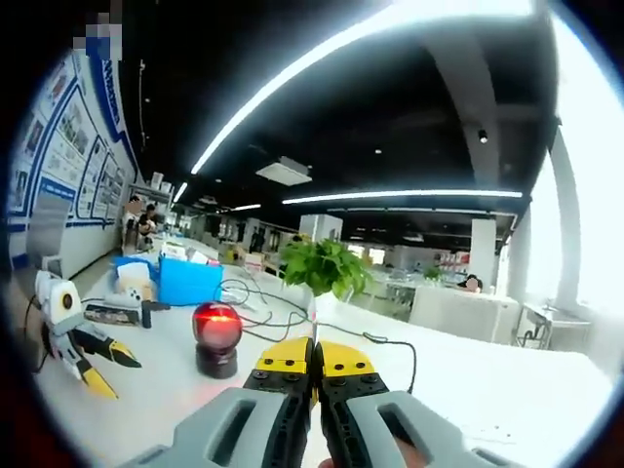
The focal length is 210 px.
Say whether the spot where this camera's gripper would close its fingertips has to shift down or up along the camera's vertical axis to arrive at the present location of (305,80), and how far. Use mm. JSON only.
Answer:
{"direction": "up", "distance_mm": 1852}

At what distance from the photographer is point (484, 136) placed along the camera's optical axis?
1735mm

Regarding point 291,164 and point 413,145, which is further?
point 291,164

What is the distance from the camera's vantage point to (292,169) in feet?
12.499

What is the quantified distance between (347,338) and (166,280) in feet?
1.941

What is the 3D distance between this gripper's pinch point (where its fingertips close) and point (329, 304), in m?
0.691

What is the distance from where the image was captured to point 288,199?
5.214 metres

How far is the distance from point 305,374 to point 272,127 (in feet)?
11.061

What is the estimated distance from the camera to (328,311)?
79.5 cm

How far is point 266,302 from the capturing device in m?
0.836

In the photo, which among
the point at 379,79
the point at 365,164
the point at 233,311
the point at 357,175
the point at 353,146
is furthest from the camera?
the point at 357,175

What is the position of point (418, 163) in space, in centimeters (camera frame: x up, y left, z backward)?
(124.6, -152.4, -292.5)

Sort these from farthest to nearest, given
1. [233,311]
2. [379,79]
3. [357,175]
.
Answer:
[357,175] > [379,79] > [233,311]

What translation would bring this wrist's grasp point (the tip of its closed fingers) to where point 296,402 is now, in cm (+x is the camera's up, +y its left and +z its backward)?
(0.2, 2.0, 7.5)

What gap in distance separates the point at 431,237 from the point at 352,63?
459.1cm

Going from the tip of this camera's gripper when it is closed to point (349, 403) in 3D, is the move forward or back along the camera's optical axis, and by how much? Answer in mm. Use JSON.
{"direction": "back", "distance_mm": 77}

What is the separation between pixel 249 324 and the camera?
0.565 m

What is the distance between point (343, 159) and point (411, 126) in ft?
4.766

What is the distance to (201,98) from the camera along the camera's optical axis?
6.703 feet

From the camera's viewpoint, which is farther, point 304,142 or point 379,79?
point 304,142

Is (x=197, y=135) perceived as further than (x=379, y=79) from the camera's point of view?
Yes

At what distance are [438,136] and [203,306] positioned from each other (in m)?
2.952

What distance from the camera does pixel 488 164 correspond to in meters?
2.235

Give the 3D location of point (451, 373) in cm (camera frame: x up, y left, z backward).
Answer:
(-34.0, -32.6, -37.0)

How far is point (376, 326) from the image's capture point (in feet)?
2.497

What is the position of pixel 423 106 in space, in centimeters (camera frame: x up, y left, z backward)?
(153.1, -113.7, -180.0)

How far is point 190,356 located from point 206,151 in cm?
428.9
